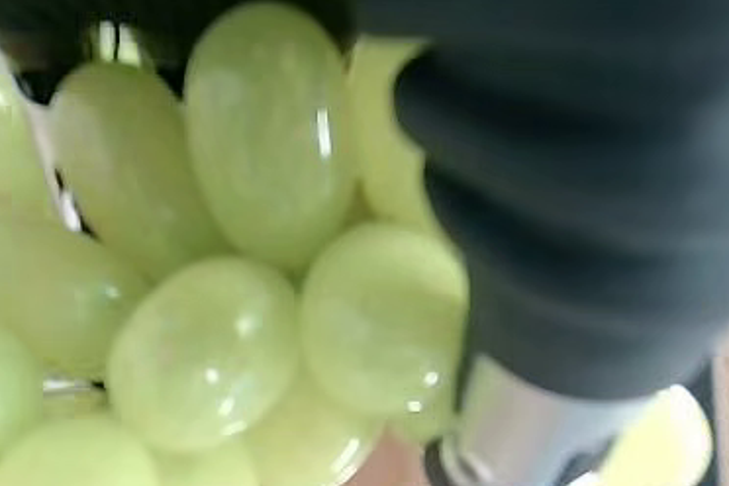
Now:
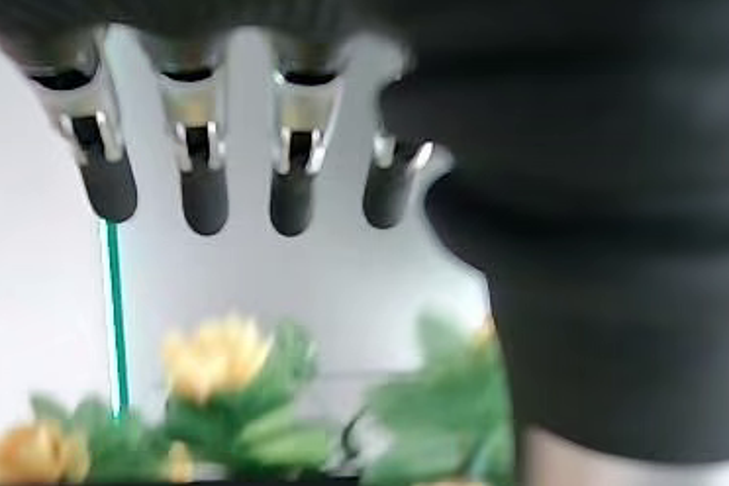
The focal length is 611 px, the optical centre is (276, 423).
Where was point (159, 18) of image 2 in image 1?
on the gripper
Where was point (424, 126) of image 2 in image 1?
on the gripper
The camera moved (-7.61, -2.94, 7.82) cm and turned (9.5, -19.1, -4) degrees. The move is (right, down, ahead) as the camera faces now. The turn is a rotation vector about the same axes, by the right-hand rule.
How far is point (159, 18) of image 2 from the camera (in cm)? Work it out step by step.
In image 1: it moves with the camera, so can't triangulate
Depth by eye ≈ 7.5 cm
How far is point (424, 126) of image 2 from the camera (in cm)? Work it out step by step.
In image 1: it moves with the camera, so can't triangulate
Depth by eye ≈ 5.8 cm
